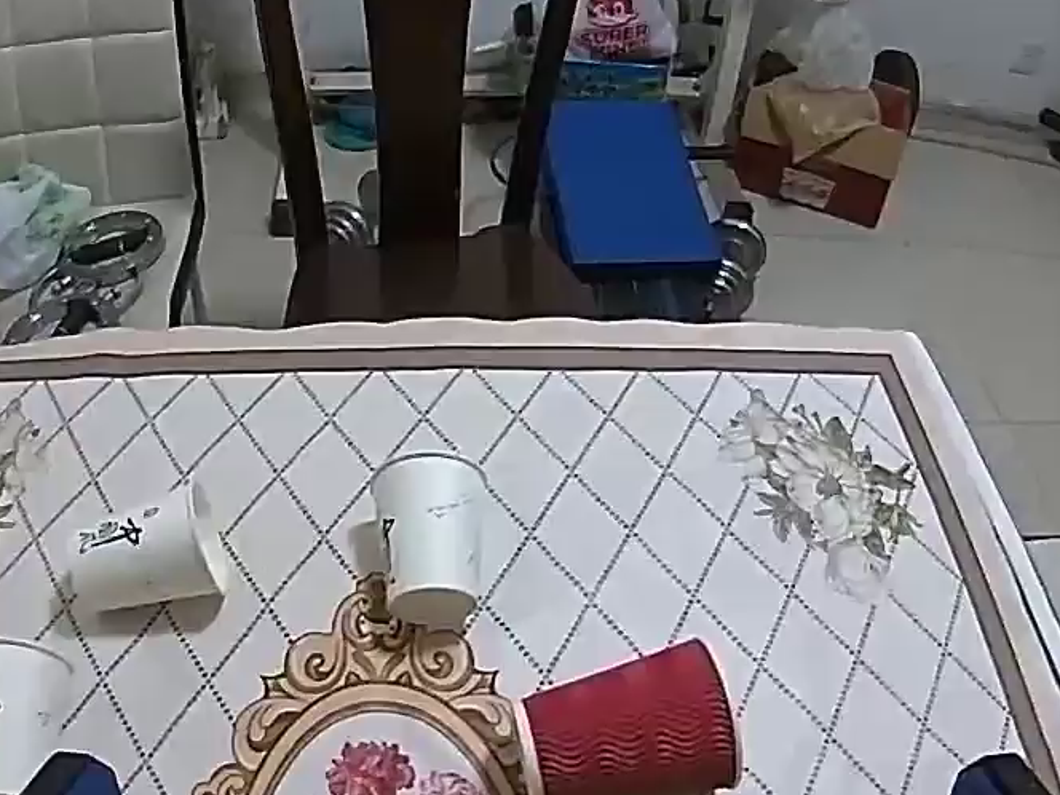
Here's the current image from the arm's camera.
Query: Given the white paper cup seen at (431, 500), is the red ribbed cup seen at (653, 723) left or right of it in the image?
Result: right
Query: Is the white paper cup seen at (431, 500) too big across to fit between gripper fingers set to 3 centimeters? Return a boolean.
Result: True
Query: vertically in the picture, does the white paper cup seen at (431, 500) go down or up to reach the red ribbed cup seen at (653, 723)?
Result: down
